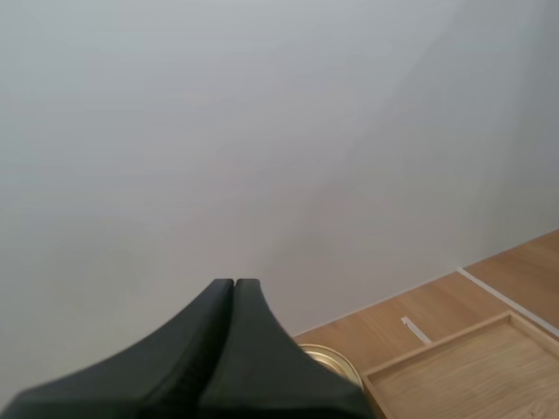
Prompt: Nearer to camera: point (456, 148), or point (540, 333)? Use a full sentence.
Response: Of the two, point (456, 148) and point (540, 333), the one nearest the camera is point (540, 333).

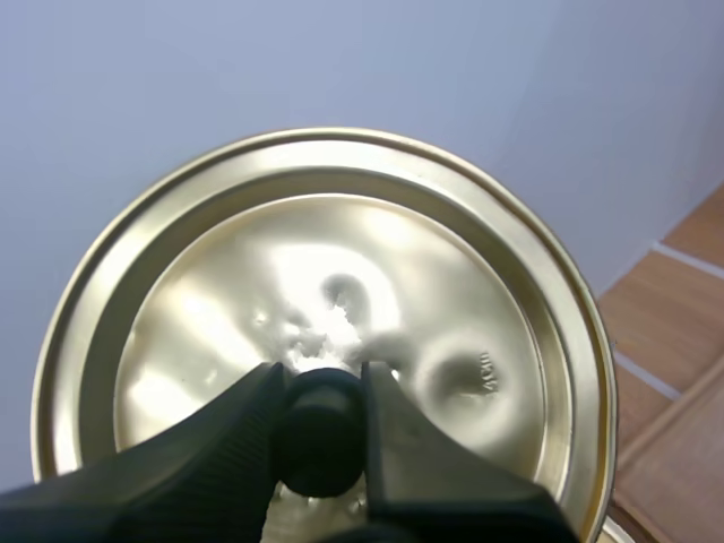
Prompt: Nearer to camera: point (192, 135), or point (556, 61)? Use a full sentence.
Response: Of the two, point (192, 135) and point (556, 61), the one nearest the camera is point (192, 135).

